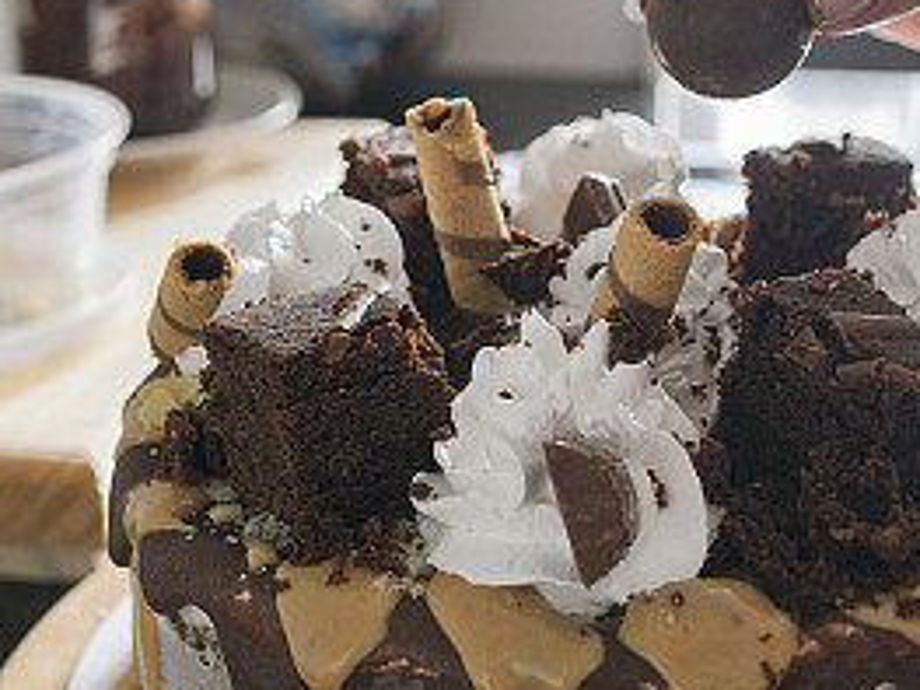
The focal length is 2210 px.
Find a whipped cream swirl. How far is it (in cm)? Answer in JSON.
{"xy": [515, 485], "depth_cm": 46.5}
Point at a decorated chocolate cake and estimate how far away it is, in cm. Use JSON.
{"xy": [620, 541], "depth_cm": 45.7}
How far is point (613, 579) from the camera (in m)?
0.46
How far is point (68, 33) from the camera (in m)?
0.90
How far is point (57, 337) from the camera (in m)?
0.73
